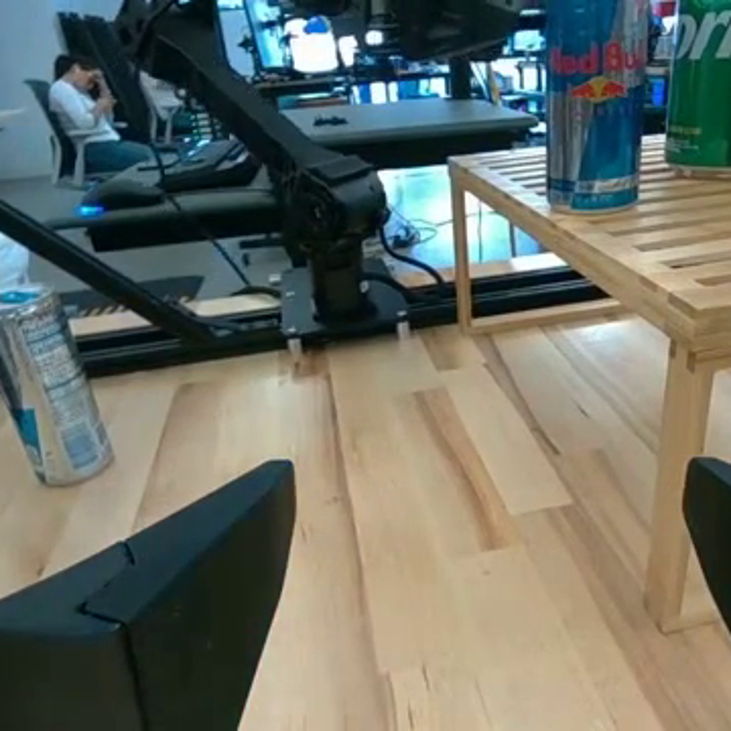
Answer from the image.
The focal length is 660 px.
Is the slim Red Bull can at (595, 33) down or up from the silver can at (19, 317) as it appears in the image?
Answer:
Up.
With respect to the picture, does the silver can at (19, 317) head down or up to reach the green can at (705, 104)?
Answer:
Up.
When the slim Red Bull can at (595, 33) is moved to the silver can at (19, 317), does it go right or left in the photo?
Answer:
Left.
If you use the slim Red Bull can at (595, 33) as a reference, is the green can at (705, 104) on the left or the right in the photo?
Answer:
Right.
